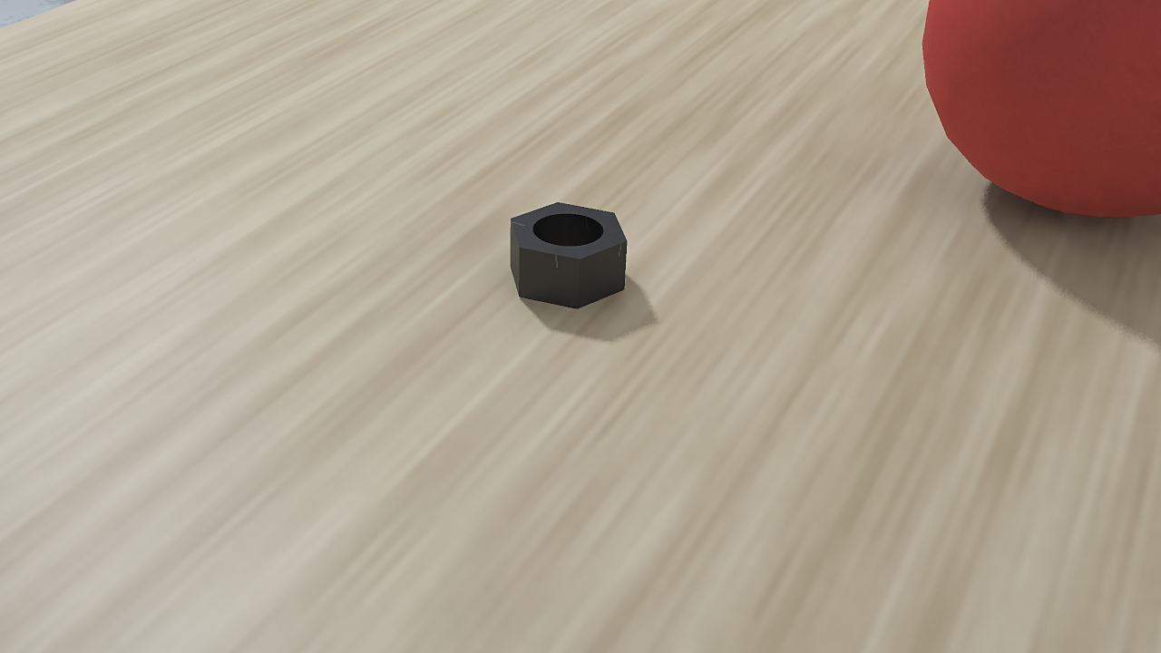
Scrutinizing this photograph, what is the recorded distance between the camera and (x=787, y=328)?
23.8cm

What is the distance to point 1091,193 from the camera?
257 mm

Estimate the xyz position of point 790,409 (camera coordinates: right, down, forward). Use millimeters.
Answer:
(33, 13, 217)

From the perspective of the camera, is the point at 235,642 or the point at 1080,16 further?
the point at 1080,16

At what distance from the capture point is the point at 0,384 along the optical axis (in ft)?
0.708

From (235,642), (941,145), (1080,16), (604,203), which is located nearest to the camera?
(235,642)

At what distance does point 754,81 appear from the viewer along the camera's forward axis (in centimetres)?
33.8

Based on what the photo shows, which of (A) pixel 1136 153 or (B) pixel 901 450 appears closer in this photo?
(B) pixel 901 450

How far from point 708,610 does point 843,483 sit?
0.115 feet

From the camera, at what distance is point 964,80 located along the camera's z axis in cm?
25.9

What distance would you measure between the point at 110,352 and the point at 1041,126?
0.552ft

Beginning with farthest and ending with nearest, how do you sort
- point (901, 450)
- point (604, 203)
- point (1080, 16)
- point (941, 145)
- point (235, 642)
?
point (941, 145) → point (604, 203) → point (1080, 16) → point (901, 450) → point (235, 642)

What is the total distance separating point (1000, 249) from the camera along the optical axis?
10.45 inches

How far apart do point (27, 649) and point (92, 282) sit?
9.2cm

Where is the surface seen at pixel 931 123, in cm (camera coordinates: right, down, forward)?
(8.1, -4.7, 31.8)

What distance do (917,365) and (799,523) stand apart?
0.049 m

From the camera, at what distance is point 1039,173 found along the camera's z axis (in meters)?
0.258

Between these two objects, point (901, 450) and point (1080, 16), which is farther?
point (1080, 16)

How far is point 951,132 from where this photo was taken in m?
0.274

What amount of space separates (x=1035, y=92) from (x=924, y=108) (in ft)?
0.261

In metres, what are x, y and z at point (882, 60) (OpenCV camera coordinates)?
(0.078, -0.069, 0.353)

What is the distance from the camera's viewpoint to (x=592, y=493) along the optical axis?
0.197 m
